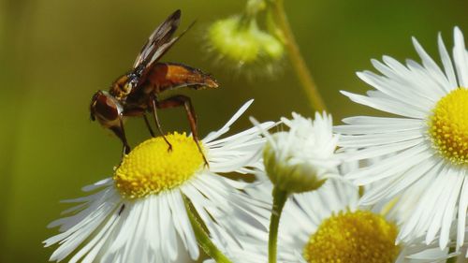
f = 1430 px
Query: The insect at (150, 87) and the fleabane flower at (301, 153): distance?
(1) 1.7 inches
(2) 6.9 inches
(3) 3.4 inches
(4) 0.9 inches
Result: 4
